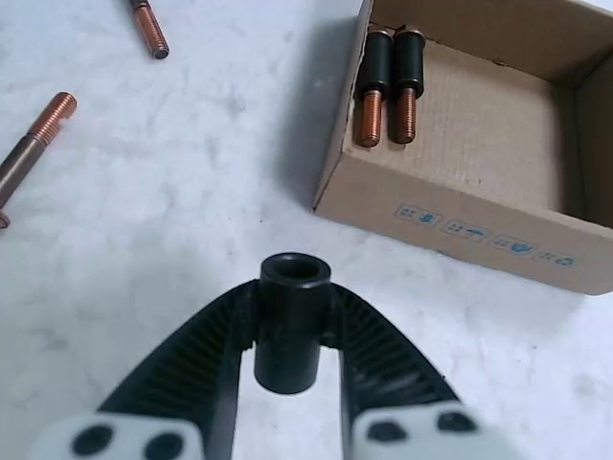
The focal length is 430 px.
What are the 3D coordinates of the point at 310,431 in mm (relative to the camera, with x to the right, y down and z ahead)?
(-2, 78, 168)

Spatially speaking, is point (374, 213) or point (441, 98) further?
point (441, 98)

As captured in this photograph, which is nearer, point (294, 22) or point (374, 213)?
point (374, 213)

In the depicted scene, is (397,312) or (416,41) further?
(416,41)

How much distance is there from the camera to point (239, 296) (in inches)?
4.81

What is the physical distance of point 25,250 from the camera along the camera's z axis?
174 mm

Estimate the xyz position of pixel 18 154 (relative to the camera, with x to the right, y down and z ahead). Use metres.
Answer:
(-0.123, -0.031, 0.180)

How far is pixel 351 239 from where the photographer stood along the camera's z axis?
20.7cm

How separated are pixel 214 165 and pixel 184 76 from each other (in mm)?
55

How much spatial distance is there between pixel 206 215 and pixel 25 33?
136 mm

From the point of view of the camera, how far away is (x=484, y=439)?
73 millimetres

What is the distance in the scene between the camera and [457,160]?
0.236 metres

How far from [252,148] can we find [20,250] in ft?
0.354

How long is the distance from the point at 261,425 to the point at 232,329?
7.7 centimetres

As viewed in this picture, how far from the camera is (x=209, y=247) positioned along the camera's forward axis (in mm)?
190

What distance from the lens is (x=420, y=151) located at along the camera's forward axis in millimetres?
234

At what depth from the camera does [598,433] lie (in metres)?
0.190

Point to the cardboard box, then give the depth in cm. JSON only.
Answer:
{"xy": [460, 217], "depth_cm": 18.2}
